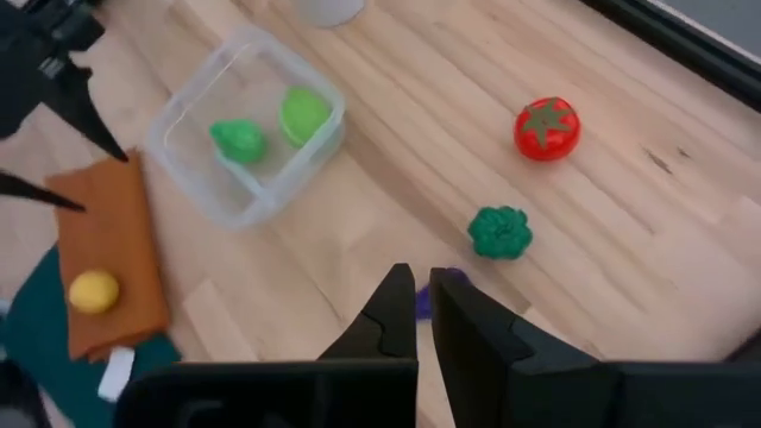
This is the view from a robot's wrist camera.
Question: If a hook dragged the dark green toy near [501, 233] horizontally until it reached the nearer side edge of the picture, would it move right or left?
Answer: right

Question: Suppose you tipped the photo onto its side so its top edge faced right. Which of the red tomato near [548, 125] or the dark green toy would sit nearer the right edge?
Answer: the red tomato

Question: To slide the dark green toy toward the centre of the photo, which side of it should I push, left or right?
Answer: right

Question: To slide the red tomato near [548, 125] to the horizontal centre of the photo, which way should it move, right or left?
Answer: left

